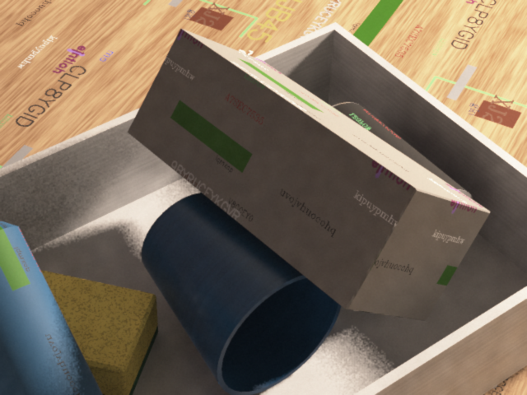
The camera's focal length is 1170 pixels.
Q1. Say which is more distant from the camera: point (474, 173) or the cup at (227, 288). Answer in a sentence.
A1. Of point (474, 173) and the cup at (227, 288), the one farther from the camera is point (474, 173).

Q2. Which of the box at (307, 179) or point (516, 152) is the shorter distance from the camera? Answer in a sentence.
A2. Checking the box at (307, 179) against point (516, 152), the one with less depth is the box at (307, 179).

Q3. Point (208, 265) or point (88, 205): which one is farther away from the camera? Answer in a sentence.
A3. When point (208, 265) and point (88, 205) are compared by camera distance, the farther is point (88, 205).

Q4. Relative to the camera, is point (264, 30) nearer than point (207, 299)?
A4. No.

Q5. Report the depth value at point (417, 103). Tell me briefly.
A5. Point (417, 103) lies at roughly 0.777 metres from the camera.

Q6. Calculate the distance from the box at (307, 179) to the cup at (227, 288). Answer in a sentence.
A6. The straight-line distance between the box at (307, 179) and the cup at (227, 288) is 0.073 metres.

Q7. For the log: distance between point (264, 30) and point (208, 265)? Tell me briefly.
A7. The distance from point (264, 30) to point (208, 265) is 0.341 metres.

